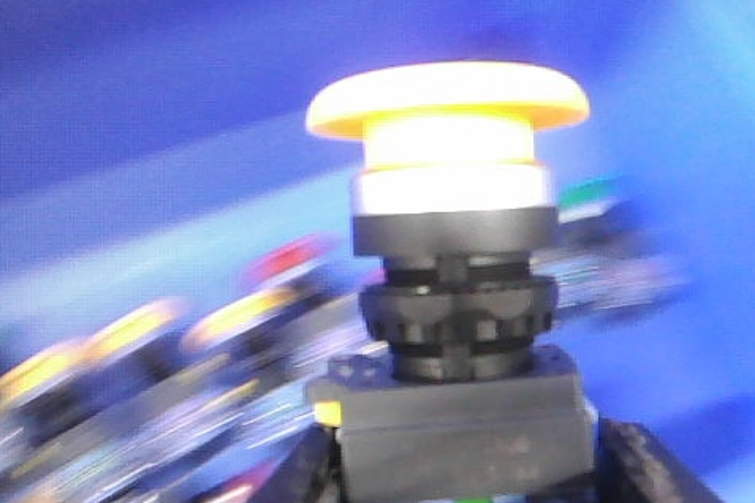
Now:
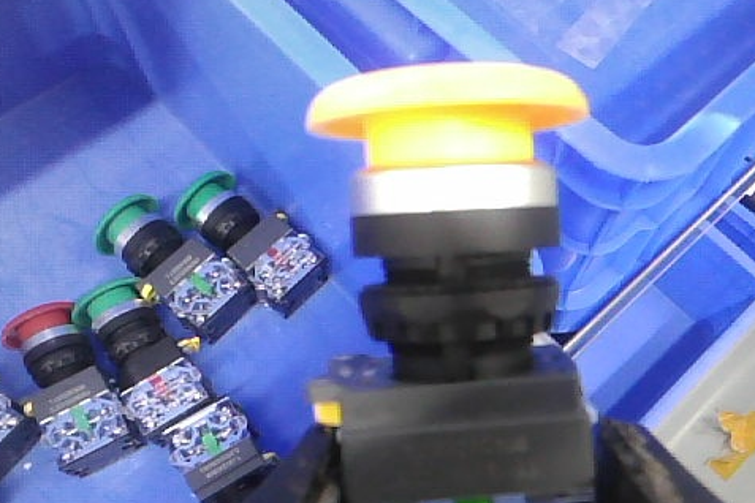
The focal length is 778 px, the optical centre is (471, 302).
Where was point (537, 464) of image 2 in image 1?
moved
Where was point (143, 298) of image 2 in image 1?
hidden
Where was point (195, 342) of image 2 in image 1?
hidden
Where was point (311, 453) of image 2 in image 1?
on the gripper
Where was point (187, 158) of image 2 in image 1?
hidden
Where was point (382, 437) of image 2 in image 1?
moved
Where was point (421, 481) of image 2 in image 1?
moved
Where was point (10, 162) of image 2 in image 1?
hidden
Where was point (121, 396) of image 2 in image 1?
hidden
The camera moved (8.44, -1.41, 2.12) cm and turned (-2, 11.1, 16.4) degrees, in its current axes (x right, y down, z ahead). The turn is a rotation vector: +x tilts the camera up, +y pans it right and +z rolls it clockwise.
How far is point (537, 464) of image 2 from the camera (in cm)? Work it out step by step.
Match in image 1: it moved, so can't triangulate
Depth ~ 10.3 cm
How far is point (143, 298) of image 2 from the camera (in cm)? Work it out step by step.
Match in image 1: hidden, so can't triangulate
Depth ~ 37.9 cm
